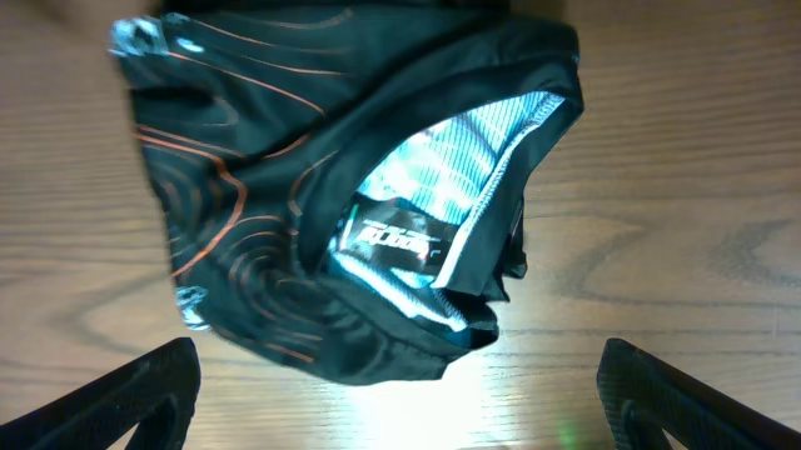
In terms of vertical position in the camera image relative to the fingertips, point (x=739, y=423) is further down.
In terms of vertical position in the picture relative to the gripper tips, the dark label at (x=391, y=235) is further up.
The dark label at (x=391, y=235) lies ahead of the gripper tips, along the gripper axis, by 9.9 cm.
